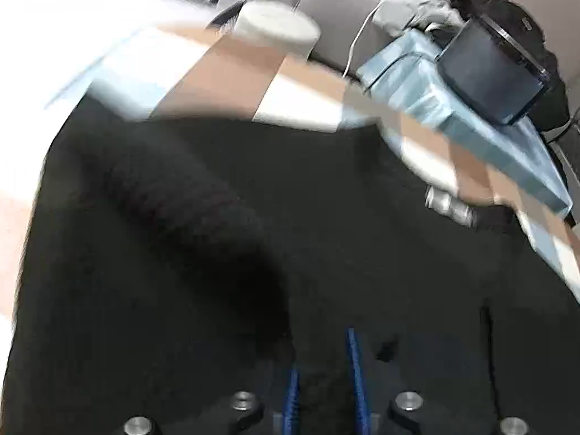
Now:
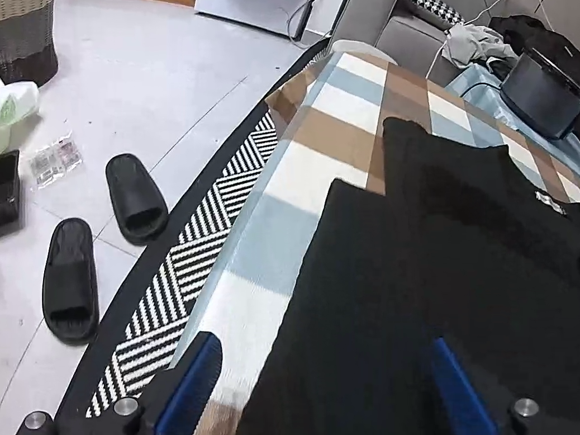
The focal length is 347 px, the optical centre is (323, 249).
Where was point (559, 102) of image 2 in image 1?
[510, 79]
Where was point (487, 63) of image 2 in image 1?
[426, 30]
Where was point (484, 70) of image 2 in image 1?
[421, 38]
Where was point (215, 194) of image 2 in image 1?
hidden
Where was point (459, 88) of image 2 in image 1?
[389, 57]
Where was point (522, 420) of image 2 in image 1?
on the gripper
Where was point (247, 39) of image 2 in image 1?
[155, 4]
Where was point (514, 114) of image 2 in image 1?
[452, 93]
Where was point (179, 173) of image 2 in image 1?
hidden
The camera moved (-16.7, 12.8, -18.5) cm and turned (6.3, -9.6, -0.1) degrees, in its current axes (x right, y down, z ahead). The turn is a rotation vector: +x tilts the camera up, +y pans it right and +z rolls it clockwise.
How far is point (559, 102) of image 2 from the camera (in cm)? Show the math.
Match in image 1: (510, 79)
Lens distortion: too large to triangulate
Depth by eye ≈ 90.5 cm
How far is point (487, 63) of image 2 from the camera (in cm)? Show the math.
Match in image 1: (426, 30)
Lens distortion: too large to triangulate
Depth by eye ≈ 133.8 cm
